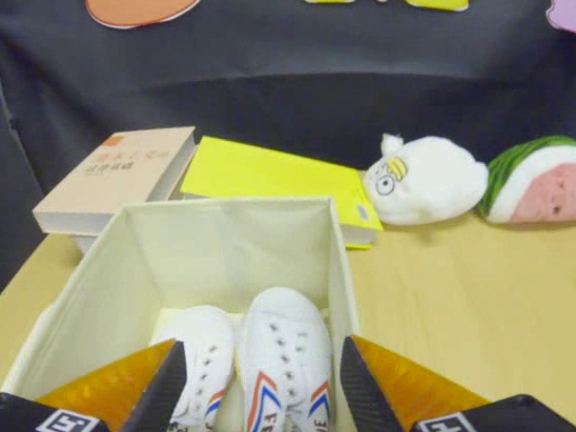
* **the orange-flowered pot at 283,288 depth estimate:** Not in frame
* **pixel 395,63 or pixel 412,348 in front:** Pixel 412,348
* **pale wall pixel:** Not in the image
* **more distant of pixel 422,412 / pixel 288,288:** Pixel 288,288
